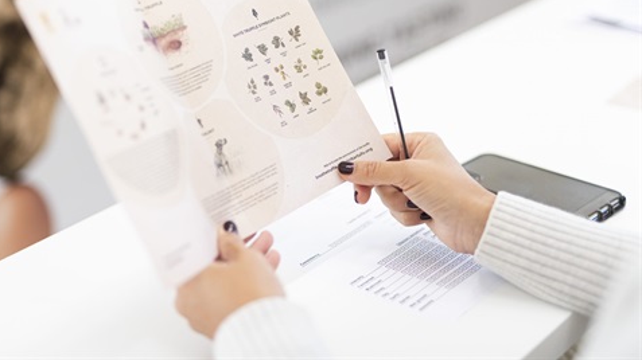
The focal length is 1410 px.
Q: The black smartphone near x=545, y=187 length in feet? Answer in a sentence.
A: Tip to tip, the black smartphone near x=545, y=187 measures about 0.5ft.
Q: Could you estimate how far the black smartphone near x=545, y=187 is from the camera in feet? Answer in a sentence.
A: The black smartphone near x=545, y=187 sits 4.0ft from the camera.
